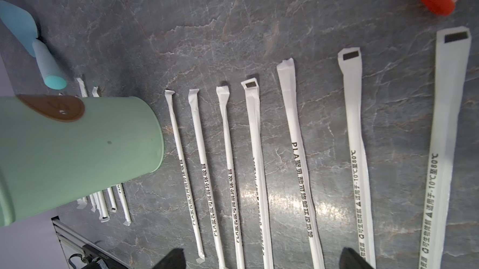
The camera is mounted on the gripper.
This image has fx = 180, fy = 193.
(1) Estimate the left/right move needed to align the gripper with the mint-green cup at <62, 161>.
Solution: Looks like 180 mm to the left.
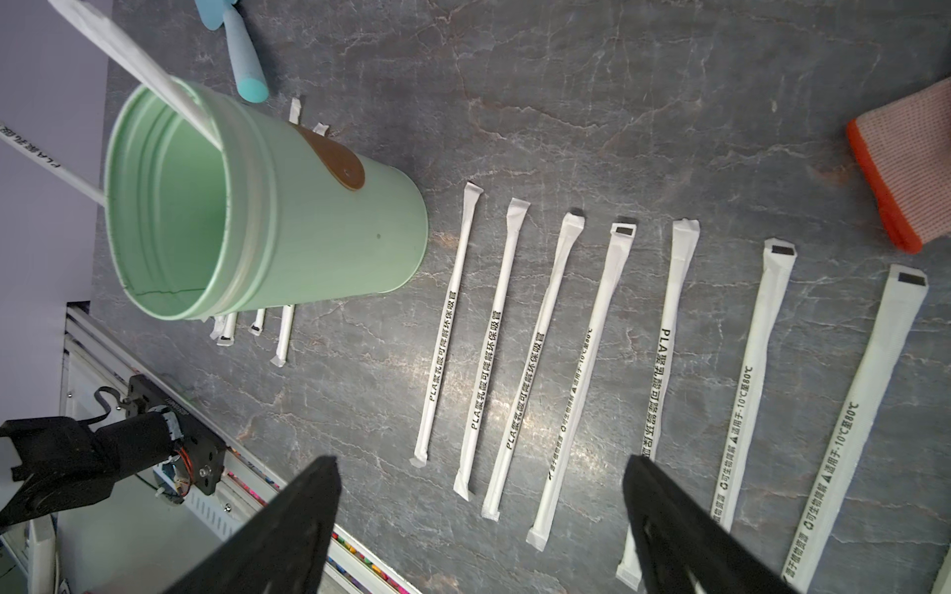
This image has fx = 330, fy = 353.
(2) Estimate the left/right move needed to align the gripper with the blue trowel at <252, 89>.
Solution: Looks like 213 mm to the left.
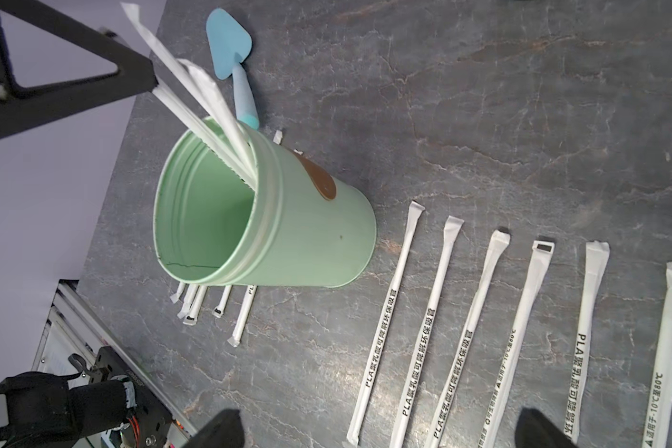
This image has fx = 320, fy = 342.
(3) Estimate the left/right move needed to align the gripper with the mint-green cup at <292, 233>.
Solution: Looks like 58 mm to the left.
